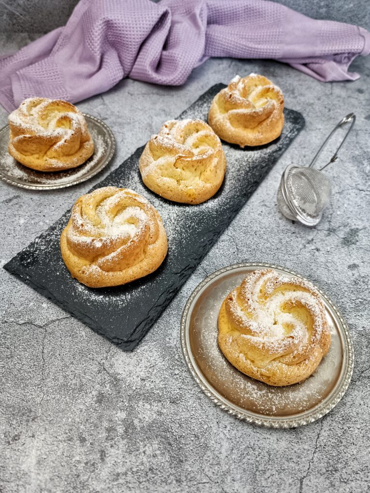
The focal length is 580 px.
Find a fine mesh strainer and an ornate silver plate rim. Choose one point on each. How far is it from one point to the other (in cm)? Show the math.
Fine mesh strainer: at (308, 186), depth ≈ 53.6 cm
Ornate silver plate rim: at (251, 414), depth ≈ 38.8 cm
Difference in the image plane ≈ 18.3 cm
Depth difference = 53.6 − 38.8 = 14.8 cm
Total distance = √(difference in the image plane² + depth difference²) = √(18.3² + 14.8²) = 23.5 cm
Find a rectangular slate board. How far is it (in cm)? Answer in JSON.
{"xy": [181, 237], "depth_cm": 49.4}
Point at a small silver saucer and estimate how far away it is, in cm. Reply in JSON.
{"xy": [245, 387], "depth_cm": 40.3}
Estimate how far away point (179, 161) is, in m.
0.507
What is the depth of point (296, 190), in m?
0.529
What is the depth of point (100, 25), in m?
0.628
